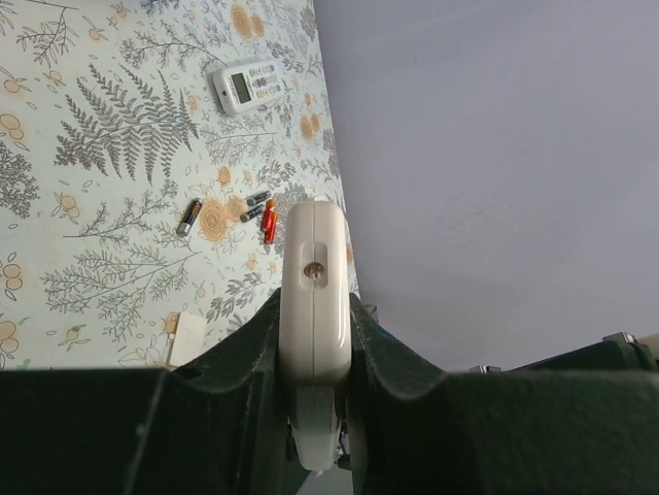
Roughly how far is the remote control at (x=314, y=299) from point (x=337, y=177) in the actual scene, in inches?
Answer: 25.7 in
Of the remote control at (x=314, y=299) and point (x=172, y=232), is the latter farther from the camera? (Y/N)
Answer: Y
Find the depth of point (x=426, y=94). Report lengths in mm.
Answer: 706 mm
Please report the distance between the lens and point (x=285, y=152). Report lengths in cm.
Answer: 57.1 cm
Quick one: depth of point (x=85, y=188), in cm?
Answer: 29.9 cm
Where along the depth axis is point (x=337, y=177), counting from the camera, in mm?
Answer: 730 mm
